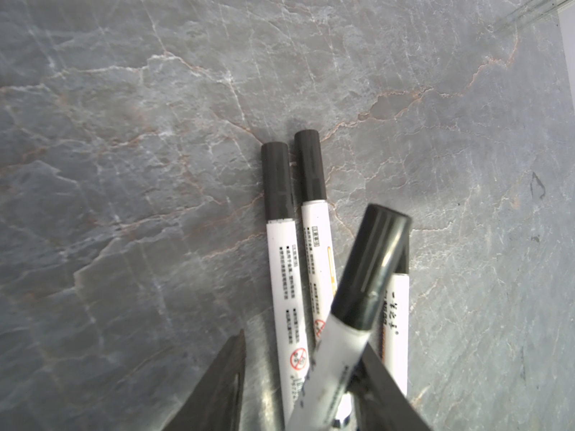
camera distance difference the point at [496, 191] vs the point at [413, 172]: 0.062 meters
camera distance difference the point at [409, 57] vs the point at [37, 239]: 0.106 meters
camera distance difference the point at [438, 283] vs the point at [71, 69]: 0.094 meters
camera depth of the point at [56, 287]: 0.083 meters
